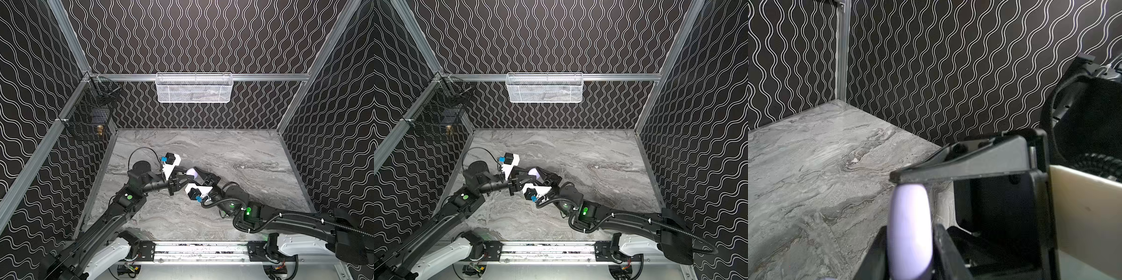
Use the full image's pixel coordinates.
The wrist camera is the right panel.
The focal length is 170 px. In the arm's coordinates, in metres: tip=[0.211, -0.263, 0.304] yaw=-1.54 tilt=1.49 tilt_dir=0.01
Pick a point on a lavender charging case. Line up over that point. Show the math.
Lavender charging case: pixel (909, 247)
Where the gripper would land: (912, 236)
Gap right in the image ~ -0.006 m
Gap up in the image ~ -0.016 m
Image right, in the arm's axes = (cos(yaw), sin(yaw)) = (cos(-1.54), sin(-1.54)) = (0.031, -1.000)
Image up, in the arm's axes = (-sin(yaw), cos(yaw)) = (1.000, 0.031)
Move = gap right * image right + gap up * image up = -0.006 * (0.031, -1.000) + (-0.016) * (1.000, 0.031) = (-0.016, 0.006) m
Goal = tip + move = (0.211, -0.263) + (-0.016, 0.006) = (0.195, -0.257) m
Length of the move = sqrt((-0.016)**2 + 0.006**2) = 0.017 m
Lined up already (within 0.02 m)? 0.017 < 0.02, so yes
